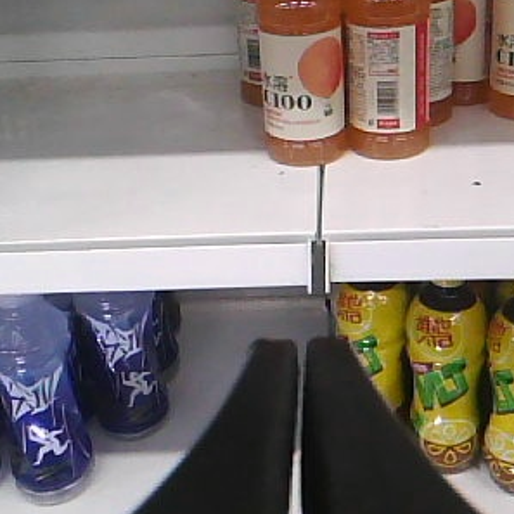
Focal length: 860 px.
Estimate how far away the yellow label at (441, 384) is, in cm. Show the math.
Physical size: about 5.2 cm
Edges: (414, 384), (476, 384)
Apparent size = 476 - 414 = 62 px
Depth = focal length * physical size / apparent size = 860 * 5.2 / 62 = 72.1 cm
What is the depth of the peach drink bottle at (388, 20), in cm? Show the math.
Physical size: about 5.8 cm
Edges: (346, 20), (428, 20)
Apparent size = 428 - 346 = 82 px
Depth = focal length * physical size / apparent size = 860 * 5.8 / 82 = 60.8 cm
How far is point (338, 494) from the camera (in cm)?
7.9
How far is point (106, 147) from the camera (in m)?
0.705
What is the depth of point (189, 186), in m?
0.636
